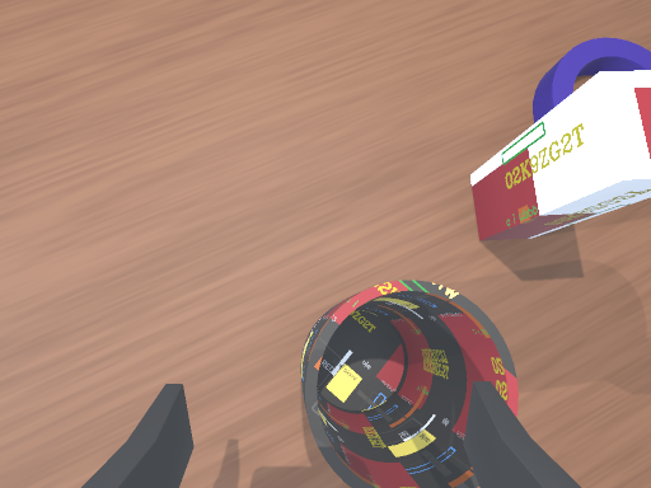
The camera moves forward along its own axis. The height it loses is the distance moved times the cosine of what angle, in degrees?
12

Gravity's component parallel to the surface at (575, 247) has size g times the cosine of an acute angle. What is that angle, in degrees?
90

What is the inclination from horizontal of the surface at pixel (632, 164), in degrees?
0

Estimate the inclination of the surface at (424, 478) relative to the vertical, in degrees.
0

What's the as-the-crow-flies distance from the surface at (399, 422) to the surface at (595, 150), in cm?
16.4

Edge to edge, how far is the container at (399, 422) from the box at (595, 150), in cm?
8.4

